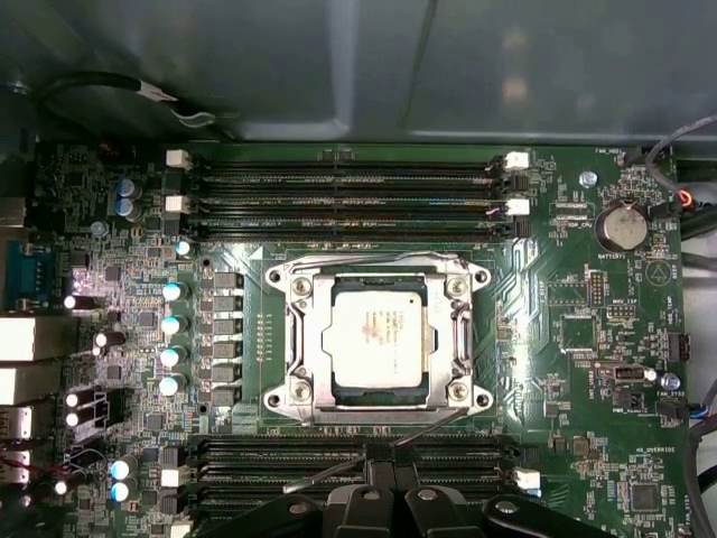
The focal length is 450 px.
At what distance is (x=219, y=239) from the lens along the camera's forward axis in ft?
0.666

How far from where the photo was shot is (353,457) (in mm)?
194

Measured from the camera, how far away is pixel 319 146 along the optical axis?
0.208m

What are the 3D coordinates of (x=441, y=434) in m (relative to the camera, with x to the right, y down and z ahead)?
(0.038, 0.071, 0.199)

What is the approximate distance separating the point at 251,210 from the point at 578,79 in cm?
14.0

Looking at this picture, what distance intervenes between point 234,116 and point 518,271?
0.474ft

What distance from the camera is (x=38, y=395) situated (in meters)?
0.184

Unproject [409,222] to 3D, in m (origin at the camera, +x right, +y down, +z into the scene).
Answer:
(0.024, -0.024, 0.205)

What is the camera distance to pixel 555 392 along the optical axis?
20.2 cm

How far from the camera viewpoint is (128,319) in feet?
0.660

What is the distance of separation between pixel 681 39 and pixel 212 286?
0.192 metres

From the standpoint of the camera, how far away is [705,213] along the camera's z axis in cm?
21.7

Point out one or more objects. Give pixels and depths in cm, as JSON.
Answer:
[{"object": "cpu", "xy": [378, 342], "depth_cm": 19.4}, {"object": "thin locking lever", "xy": [425, 430], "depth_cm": 19.8}]

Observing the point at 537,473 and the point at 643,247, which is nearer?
the point at 537,473

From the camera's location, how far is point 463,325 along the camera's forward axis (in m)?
0.197

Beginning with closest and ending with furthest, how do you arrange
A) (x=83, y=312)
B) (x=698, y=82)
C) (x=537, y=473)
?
(x=698, y=82) → (x=537, y=473) → (x=83, y=312)

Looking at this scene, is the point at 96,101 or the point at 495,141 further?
the point at 495,141

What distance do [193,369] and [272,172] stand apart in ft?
0.317
